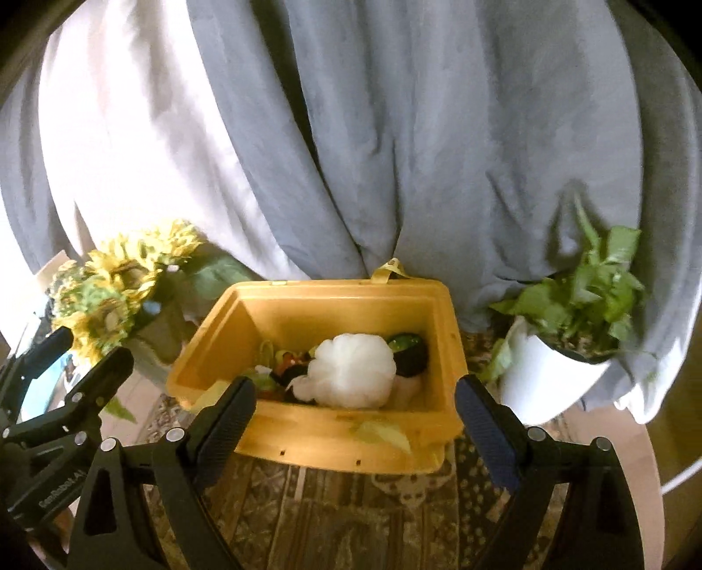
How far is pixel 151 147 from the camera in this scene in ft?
0.813

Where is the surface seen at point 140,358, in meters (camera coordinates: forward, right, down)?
(0.287, -0.302, 0.079)

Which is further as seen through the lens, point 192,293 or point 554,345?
point 192,293

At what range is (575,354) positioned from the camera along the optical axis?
7.71 inches

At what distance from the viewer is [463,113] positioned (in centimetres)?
19.2

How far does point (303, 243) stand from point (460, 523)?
0.408 m

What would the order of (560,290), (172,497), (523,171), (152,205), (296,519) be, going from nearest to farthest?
1. (172,497)
2. (560,290)
3. (296,519)
4. (523,171)
5. (152,205)

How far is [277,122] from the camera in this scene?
9.03 inches

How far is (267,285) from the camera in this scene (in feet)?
1.160

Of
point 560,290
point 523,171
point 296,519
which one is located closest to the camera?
point 560,290

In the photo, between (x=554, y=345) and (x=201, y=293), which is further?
(x=201, y=293)

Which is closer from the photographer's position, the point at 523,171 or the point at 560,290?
the point at 560,290

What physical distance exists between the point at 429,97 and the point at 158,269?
35.1 cm

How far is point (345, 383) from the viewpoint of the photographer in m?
0.270

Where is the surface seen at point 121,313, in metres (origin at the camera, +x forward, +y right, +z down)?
(0.212, -0.252, 0.012)

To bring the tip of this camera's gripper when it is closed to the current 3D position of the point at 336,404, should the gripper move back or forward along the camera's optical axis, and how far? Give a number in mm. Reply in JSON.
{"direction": "forward", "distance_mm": 138}

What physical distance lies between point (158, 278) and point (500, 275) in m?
0.508

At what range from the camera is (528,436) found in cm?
6.5

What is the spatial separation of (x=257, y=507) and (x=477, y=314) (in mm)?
437

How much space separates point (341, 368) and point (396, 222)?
0.195 metres

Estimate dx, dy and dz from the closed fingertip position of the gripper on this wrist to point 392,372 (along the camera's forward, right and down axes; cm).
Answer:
(14.7, 3.8, 3.8)

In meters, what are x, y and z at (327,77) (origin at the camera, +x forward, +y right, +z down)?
(0.205, -0.027, -0.229)

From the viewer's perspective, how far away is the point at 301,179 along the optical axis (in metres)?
0.276

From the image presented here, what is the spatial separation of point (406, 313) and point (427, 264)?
0.226 ft

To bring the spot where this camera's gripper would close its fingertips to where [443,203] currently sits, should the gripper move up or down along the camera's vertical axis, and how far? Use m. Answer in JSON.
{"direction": "up", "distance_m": 0.138}

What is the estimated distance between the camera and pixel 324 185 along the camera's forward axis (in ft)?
0.958

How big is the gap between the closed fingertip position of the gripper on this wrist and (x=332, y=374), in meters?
0.162
